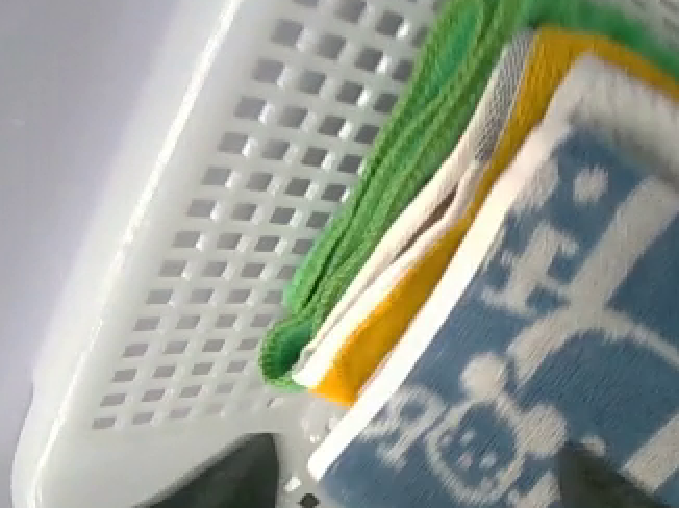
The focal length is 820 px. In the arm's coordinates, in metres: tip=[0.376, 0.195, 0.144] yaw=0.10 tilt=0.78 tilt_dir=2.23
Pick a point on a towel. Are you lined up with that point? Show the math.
Towel: at (338, 361)
Where the gripper would land if it went straight down: (523, 395)
Error right in the image ≈ -0.060 m
Error up in the image ≈ -0.002 m
Image right, in the arm's axes = (cos(yaw), sin(yaw)) = (cos(0.10), sin(0.10)) = (0.995, 0.100)
Image up, in the arm's axes = (-sin(yaw), cos(yaw)) = (-0.100, 0.995)
Move = error right × image right + error up × image up = -0.060 × (0.995, 0.100) + (-0.002) × (-0.100, 0.995) = (-0.059, -0.008) m
New position = tip + move = (0.376, 0.195) + (-0.059, -0.008) = (0.317, 0.187) m
Distance to move = √((-0.059)² + (-0.008)²) = 0.060 m
Lined up (within 0.02 m)? 0.060 ≥ 0.02, so no
